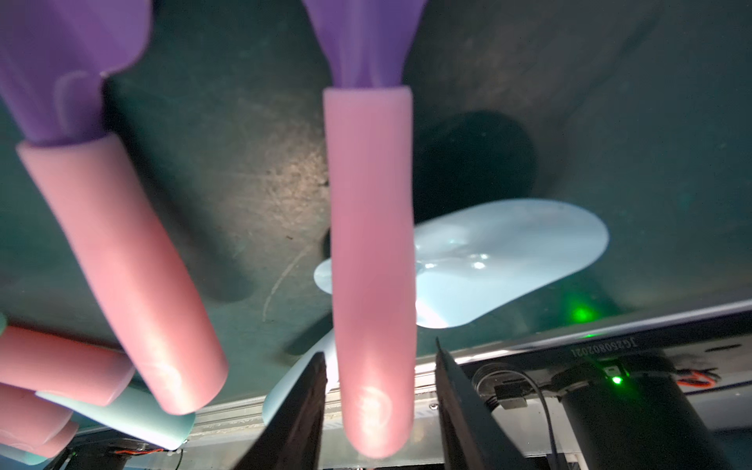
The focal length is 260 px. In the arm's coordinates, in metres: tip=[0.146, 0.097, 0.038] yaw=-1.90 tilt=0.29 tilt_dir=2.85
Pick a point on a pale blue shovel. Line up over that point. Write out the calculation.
Pale blue shovel: at (508, 252)
Going straight down, the gripper lands at: (377, 373)
Gap right in the image ≈ 0.039 m
Gap up in the image ≈ 0.042 m
Image right, in the arm's axes = (cos(yaw), sin(yaw)) = (cos(-1.90), sin(-1.90)) = (-0.323, -0.946)
Image up, in the arm's axes = (-sin(yaw), cos(yaw)) = (0.946, -0.323)
Move = gap right * image right + gap up * image up = 0.039 * (-0.323, -0.946) + 0.042 * (0.946, -0.323) = (0.027, -0.050) m
New position = tip + move = (0.146, 0.097) + (0.027, -0.050) = (0.173, 0.047) m
Length of the move = sqrt(0.027^2 + (-0.050)^2) = 0.057 m
Lined up before the move (within 0.02 m)? 0.057 >= 0.02, so no
